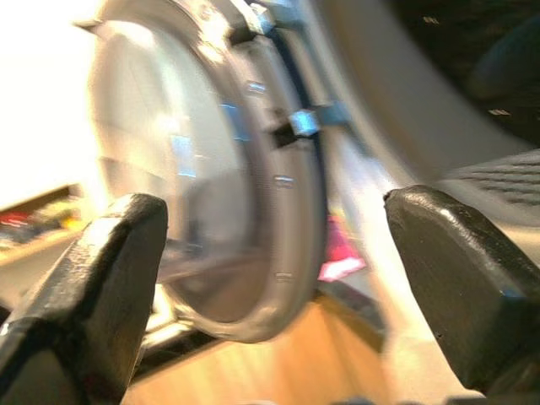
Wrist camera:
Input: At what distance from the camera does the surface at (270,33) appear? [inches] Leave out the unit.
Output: 9.7
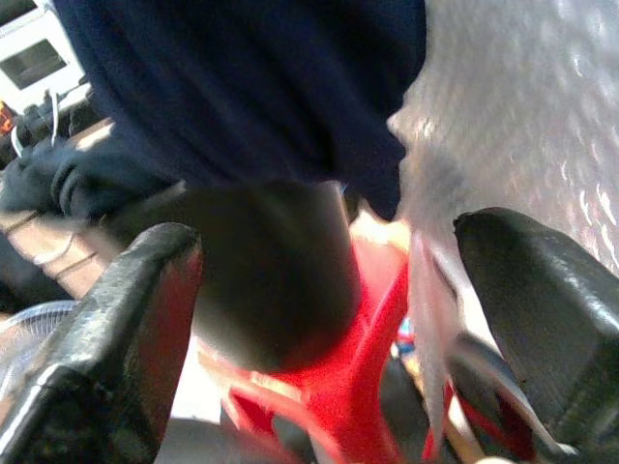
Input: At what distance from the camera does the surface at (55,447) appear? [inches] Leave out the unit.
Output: 2.0
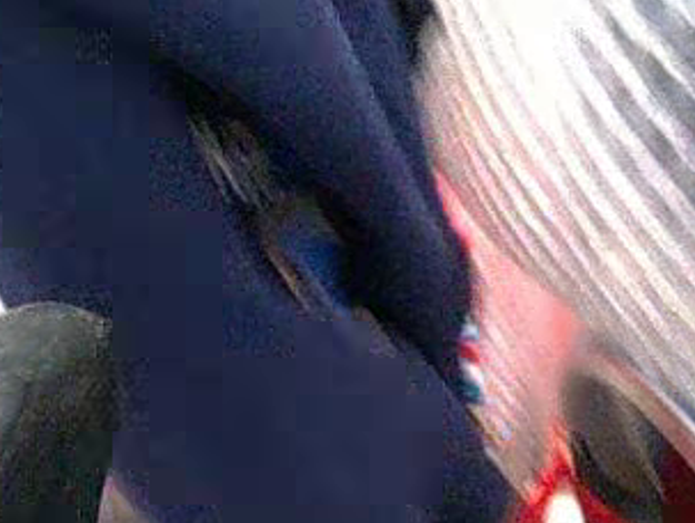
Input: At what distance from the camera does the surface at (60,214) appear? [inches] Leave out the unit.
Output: 4.8
